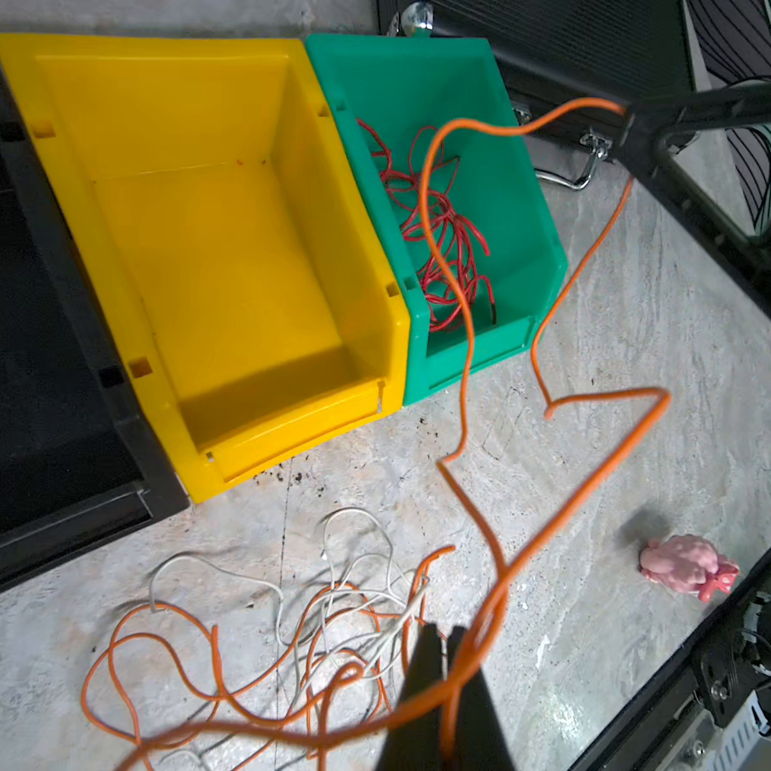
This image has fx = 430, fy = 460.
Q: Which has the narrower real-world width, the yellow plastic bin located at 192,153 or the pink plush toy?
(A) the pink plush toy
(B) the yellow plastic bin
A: (A) the pink plush toy
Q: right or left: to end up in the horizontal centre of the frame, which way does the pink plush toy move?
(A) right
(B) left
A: (B) left
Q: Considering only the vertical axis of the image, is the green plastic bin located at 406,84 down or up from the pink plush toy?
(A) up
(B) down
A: (A) up
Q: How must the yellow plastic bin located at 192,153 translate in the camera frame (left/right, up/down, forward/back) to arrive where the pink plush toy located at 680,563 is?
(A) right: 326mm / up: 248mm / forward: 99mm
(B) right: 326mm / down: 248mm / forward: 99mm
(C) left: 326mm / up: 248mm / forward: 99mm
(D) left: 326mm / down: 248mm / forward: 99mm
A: (B) right: 326mm / down: 248mm / forward: 99mm
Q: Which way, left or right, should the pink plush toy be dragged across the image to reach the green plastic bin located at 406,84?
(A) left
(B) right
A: (A) left
